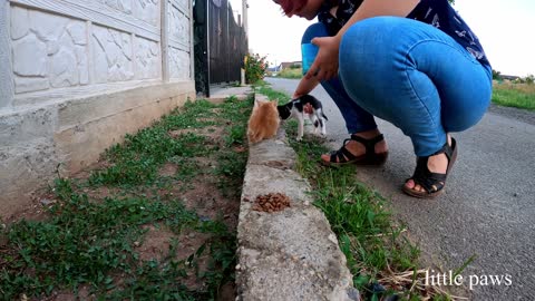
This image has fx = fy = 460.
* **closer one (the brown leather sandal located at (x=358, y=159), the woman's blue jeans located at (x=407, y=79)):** the woman's blue jeans
